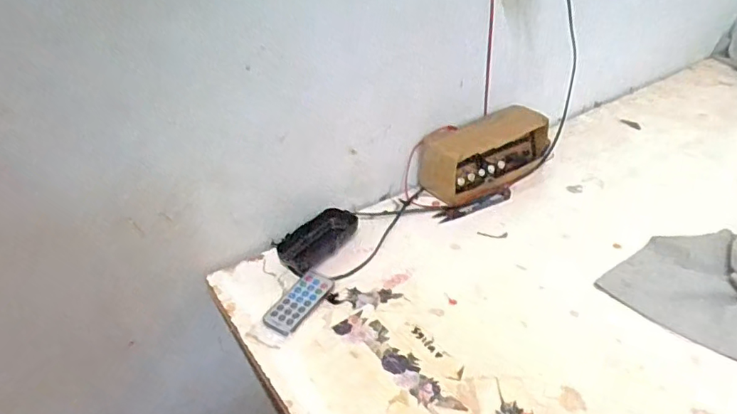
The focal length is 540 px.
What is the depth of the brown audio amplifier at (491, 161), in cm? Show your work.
Opposite edges: (417, 178), (548, 134)
Physical size across the line of sight: about 19.5 cm
Size in the image = sqrt((548 - 417)^2 + (178 - 134)^2) = 138 px
Depth = focal length * physical size / size in the image = 540 * 19.5 / 138 = 76.3 cm
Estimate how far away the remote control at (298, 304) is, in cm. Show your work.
Opposite edges: (324, 276), (272, 330)
Physical size across the line of sight: about 8.2 cm
Size in the image = sqrt((324 - 272)^2 + (330 - 276)^2) = 75 px
Depth = focal length * physical size / size in the image = 540 * 8.2 / 75 = 59.0 cm
